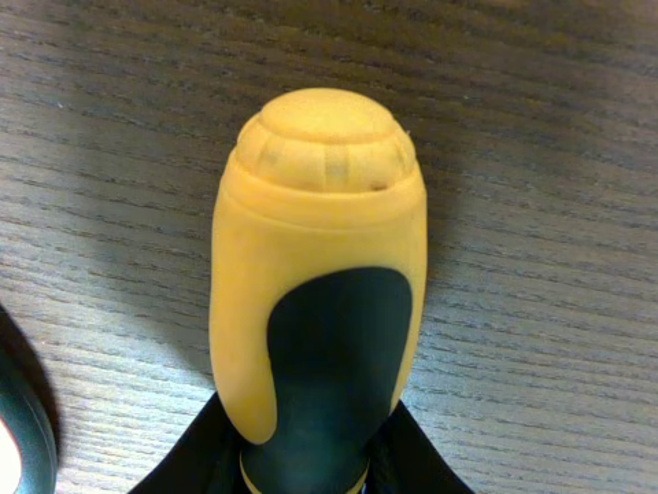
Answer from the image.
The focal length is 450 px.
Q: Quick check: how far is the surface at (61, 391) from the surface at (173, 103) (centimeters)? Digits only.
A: 6.8
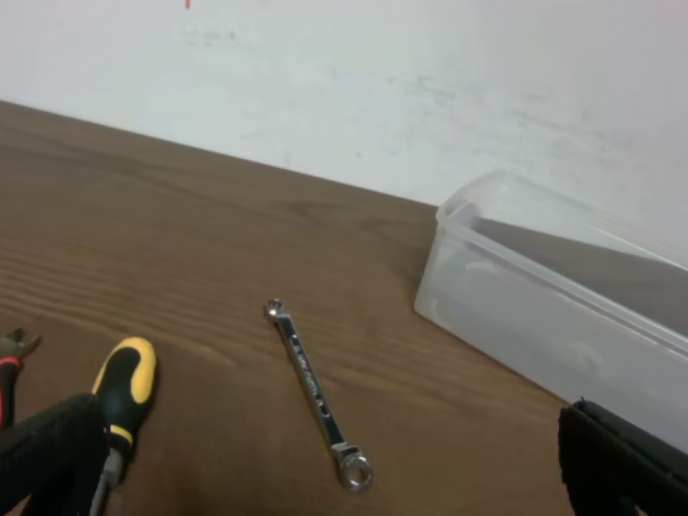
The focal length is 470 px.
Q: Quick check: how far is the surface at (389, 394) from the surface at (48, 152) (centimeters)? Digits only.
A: 44.6
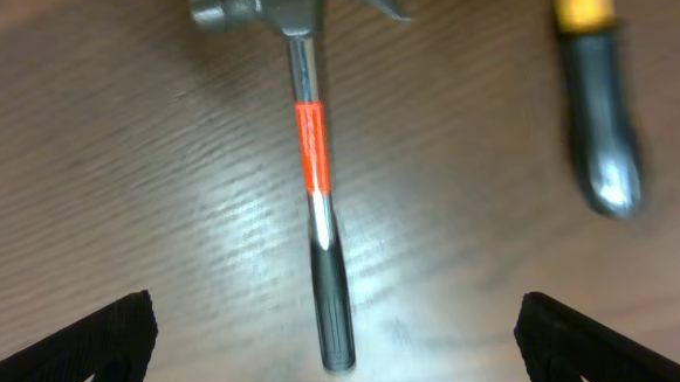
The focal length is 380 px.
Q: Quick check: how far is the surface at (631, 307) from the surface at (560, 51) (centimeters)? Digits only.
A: 14.6
